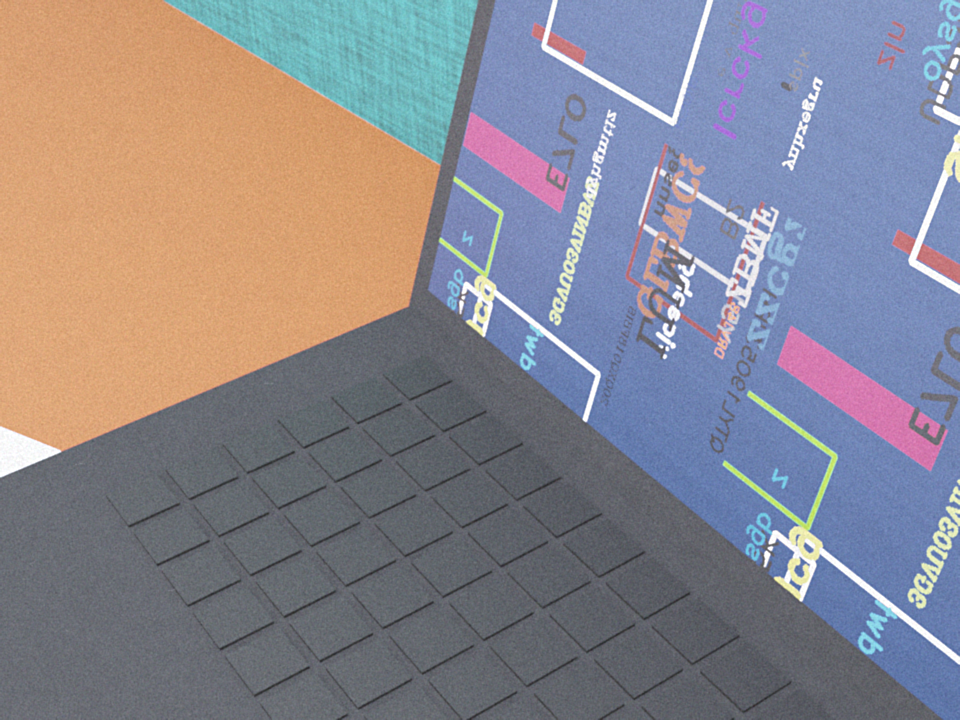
- Depth of point 875,372 from the viewer?
- Approximately 361 millimetres.
- Point 289,258 — depth?
- Approximately 559 millimetres.
- Point 869,675 is how far from the camera?
- Approximately 373 millimetres.
- Please tell me whether point 293,246 or point 931,285 is farther from the camera.
- Point 293,246.
- Let me check the distance from point 869,675 to point 100,234.
- Approximately 340 millimetres.
- How far does the camera sit from point 891,680?
- Approximately 367 millimetres.
